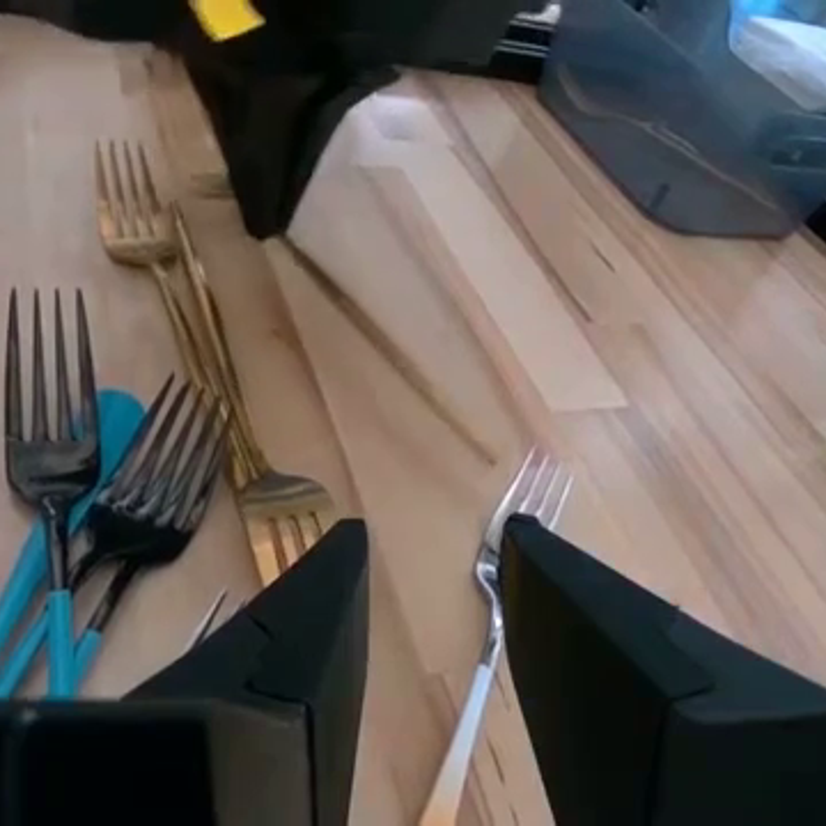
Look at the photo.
To push the silver fork at (538, 494) away from the blue handle at (118, 404), which side of the silver fork at (538, 494) does my hand go on, right or left, from the camera's view? Answer: Left.
To slide the blue handle at (118, 404) to the nearest side edge of the photo, which way should it move, right or left? Answer: Left.
Of left or right, which half of the picture contains the silver fork at (538, 494)? Answer: Right.
